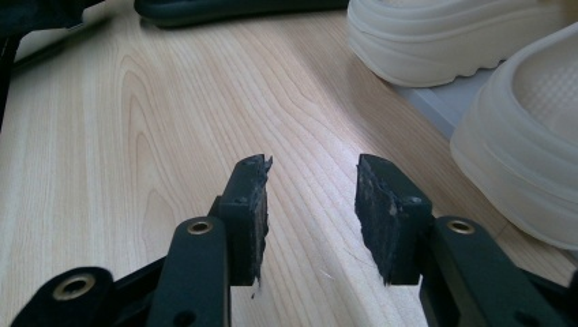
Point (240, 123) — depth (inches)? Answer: Estimated at 8.7 in.
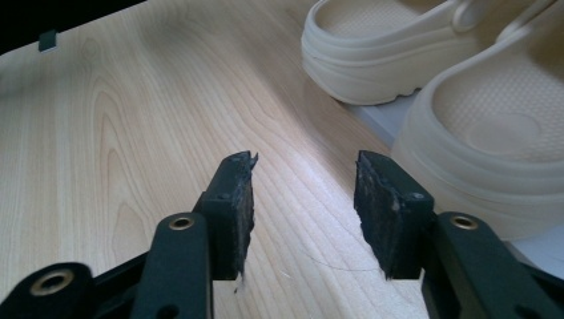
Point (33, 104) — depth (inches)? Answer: Estimated at 11.6 in.
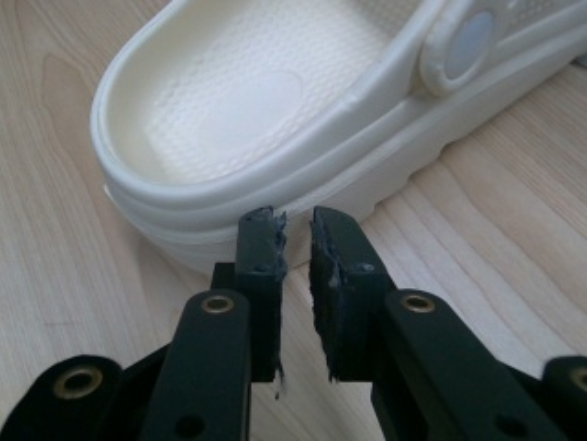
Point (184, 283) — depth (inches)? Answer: Estimated at 5.6 in.
